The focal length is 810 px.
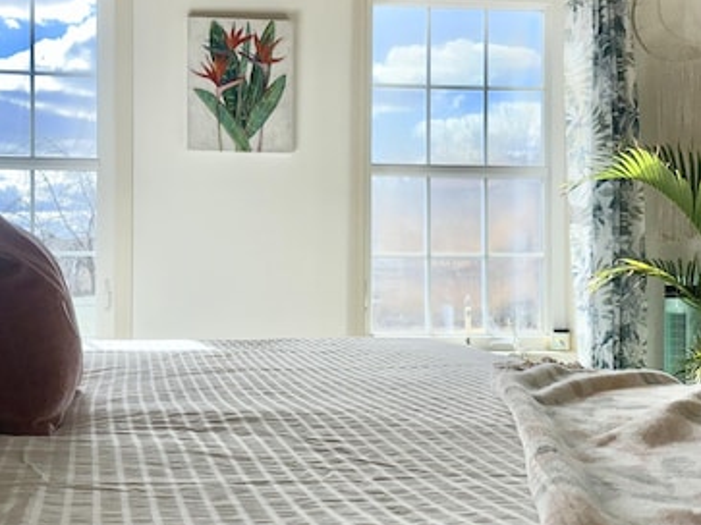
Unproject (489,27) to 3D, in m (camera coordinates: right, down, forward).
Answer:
(0.64, -1.11, 3.91)

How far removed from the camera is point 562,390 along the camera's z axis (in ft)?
4.26

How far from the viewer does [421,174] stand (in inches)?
150

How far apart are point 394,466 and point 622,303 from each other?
2.94m

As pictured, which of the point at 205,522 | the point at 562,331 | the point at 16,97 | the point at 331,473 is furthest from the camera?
the point at 562,331

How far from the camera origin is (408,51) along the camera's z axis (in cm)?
380

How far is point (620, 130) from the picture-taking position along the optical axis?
3747mm

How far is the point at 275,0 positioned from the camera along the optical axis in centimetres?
349

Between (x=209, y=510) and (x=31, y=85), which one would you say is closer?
(x=209, y=510)

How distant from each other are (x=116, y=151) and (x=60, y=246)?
0.48m

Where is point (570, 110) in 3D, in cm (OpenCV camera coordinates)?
(98, -69, 381)

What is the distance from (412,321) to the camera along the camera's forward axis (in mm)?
3804

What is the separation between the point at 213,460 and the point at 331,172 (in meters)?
2.64

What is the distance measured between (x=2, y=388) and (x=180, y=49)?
2582 mm

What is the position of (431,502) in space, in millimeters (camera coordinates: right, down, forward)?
(80, 245, 848)

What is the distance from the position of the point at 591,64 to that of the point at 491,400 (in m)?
2.66

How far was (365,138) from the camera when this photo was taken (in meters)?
3.61

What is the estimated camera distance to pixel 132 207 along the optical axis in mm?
3337

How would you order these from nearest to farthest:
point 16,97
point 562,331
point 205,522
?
1. point 205,522
2. point 16,97
3. point 562,331

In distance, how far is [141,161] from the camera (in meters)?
3.36

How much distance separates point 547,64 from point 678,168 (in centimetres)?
77

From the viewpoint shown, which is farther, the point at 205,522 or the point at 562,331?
the point at 562,331

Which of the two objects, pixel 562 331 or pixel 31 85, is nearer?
pixel 31 85
